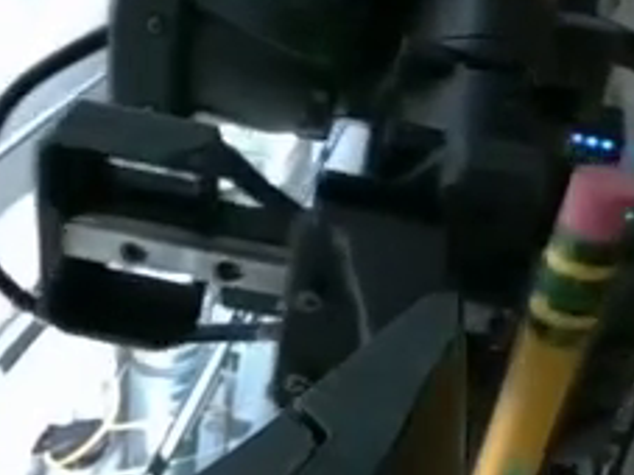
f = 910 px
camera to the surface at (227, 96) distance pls 26.5 cm
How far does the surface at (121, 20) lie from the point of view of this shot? 25.7 cm
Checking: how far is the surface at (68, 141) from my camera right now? 19.6 cm
